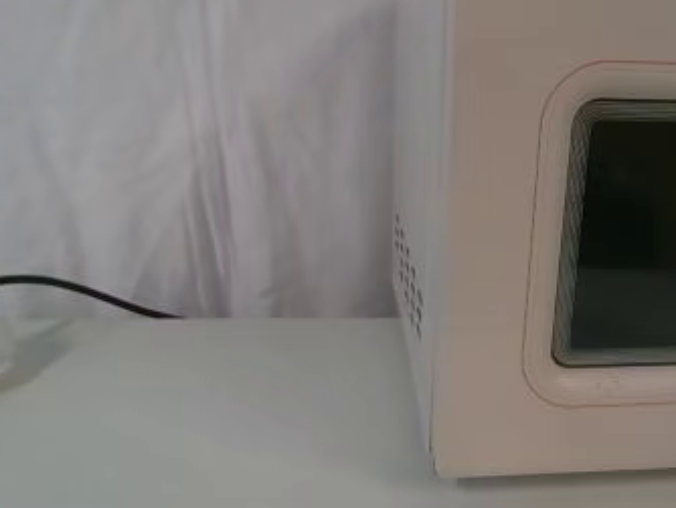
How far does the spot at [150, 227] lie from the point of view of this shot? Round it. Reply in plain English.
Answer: The spot at [150, 227] appears at a camera distance of 27 in.
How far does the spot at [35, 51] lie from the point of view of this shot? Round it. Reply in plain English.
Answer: The spot at [35, 51] appears at a camera distance of 25 in.
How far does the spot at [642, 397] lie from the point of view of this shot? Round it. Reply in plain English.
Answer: The spot at [642, 397] appears at a camera distance of 15 in.
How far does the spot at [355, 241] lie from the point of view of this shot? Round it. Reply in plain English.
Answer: The spot at [355, 241] appears at a camera distance of 27 in.
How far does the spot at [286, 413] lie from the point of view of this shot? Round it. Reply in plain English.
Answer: The spot at [286, 413] appears at a camera distance of 19 in.
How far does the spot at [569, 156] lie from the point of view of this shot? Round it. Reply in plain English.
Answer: The spot at [569, 156] appears at a camera distance of 13 in.
